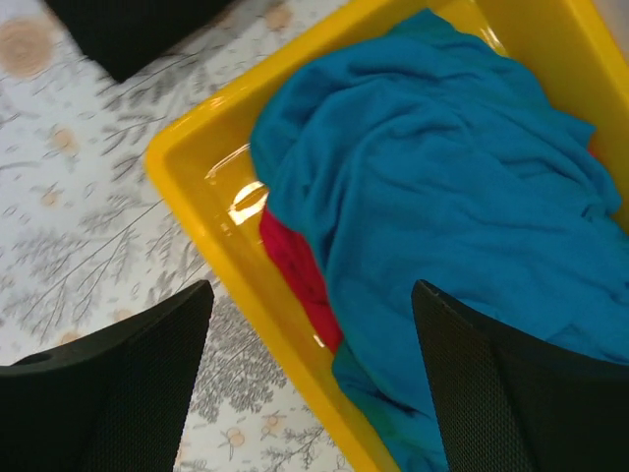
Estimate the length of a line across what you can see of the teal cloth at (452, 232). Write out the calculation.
Physical size ≈ 18.2 cm
Opposite edges: (328, 289), (600, 164)
Size in pixels = √((600 − 328)² + (289 − 164)²) = 299 px
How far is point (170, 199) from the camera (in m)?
0.21
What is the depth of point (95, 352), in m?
0.08
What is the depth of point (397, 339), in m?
0.22
